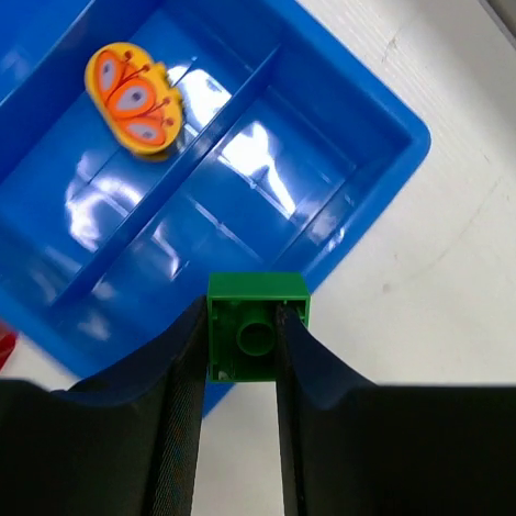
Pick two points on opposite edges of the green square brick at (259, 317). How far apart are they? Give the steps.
Actual size ≈ 3.6 cm
Opposite edges: (259, 272), (259, 380)
Size in pixels = 380 − 272 = 108 px
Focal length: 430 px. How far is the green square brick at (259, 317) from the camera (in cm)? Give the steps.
Depth = focal length × actual size / size in pixels = 430 × 3.6 / 108 = 14.3 cm
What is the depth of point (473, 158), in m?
0.299
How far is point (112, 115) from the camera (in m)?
0.236
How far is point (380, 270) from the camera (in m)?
0.295
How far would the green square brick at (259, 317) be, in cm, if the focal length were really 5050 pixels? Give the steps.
Depth = focal length × actual size / size in pixels = 5050 × 3.6 / 108 = 168.3 cm
